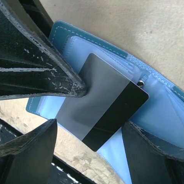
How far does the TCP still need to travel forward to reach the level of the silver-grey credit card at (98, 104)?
Something like 0.006m.

